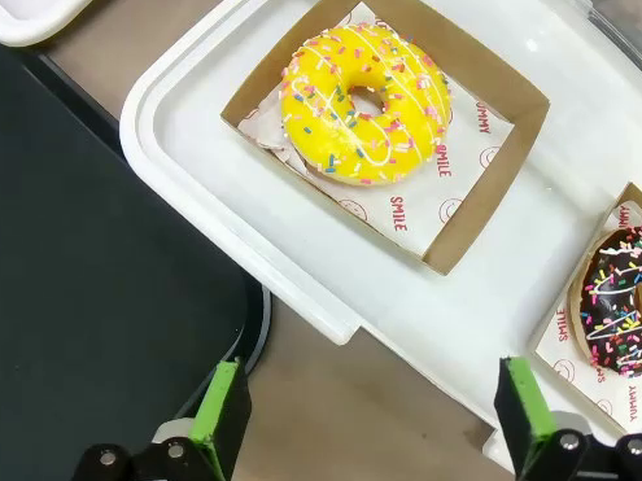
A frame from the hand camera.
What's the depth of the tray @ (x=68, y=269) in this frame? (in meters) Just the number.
0.246
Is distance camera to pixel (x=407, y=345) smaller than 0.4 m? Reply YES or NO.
YES
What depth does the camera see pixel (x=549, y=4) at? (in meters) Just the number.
0.288
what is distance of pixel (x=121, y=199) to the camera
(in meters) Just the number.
0.253
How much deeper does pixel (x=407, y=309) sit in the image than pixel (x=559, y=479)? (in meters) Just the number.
0.176
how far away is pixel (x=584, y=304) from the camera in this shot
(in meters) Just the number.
0.232
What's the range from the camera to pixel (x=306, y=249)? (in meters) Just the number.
0.249
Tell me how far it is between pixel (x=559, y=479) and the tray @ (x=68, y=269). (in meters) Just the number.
0.260
